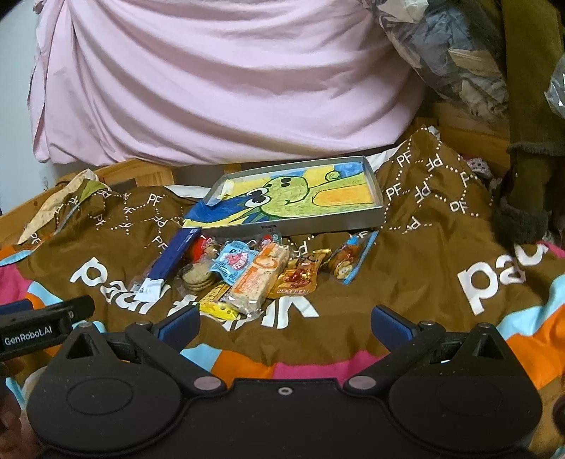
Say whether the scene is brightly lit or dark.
Brightly lit

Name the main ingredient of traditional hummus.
Chickpeas

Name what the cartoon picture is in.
A grey tray

Which is closer to where the photo was taken from, the grey tray at (374, 212) or the blue-edged nut bag at (351, 261)? Tell me briefly.
The blue-edged nut bag is closer.

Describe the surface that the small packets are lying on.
A brown patterned cloth

